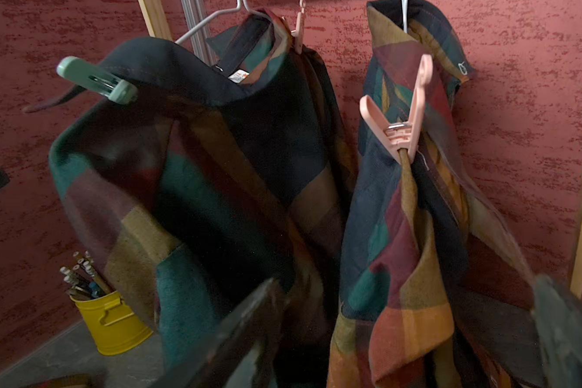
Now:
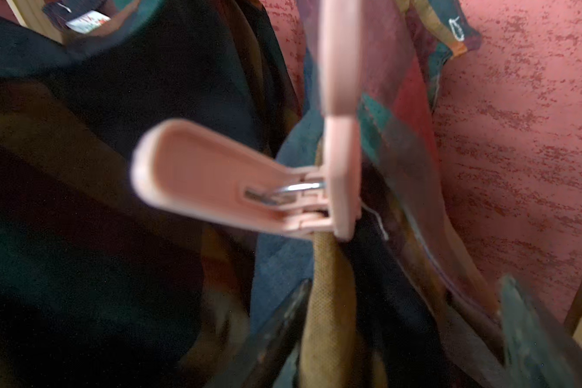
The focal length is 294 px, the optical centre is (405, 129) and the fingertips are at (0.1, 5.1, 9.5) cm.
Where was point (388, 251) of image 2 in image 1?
[429, 176]
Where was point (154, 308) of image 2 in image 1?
[272, 257]
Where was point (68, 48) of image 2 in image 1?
[244, 89]
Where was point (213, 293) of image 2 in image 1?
[299, 259]
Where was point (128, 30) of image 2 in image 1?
[267, 80]
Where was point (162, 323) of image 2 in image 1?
[277, 267]
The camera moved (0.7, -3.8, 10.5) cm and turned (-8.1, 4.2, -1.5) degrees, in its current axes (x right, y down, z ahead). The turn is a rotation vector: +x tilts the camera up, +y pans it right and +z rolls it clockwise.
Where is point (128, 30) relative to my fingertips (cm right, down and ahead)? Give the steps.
Same point in image 1: (267, 80)
Lens distortion: small
Corrected for the turn = (267, 80) rotated by (8.1, -4.2, 1.5) degrees = (236, 29)
Shift in x = 236 - 128 = 108 px
Pixels from centre = 236 - 405 = -169 px
Depth = (focal length * move right - pixels from centre * move ahead) / shift = (294 * 0.7 - (-169) * 10.5) / 108 = (205.8 - (-1774.5)) / 108 = 1980.3 / 108 = 18.3 cm
Right of the camera: about -17.3 cm
Down from the camera: about -5.7 cm
Offset = (right, down, depth) - fingertips = (-17.3, -5.7, 18.3) - (0.1, 5.1, 9.5) = (-17.4, -10.8, 8.8) cm
Would closing now pinch that exact spot? no
